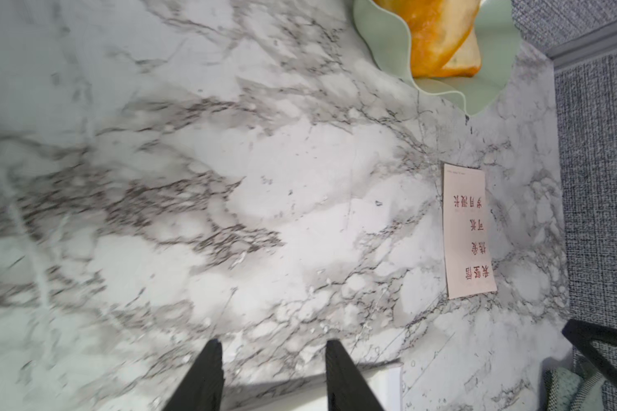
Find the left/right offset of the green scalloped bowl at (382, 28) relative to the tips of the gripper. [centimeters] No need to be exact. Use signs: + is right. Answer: 9
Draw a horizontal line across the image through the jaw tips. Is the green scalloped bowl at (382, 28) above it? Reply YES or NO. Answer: YES
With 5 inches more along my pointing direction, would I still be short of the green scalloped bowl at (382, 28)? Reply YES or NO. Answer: YES
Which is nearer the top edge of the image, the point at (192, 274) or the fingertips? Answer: the point at (192, 274)
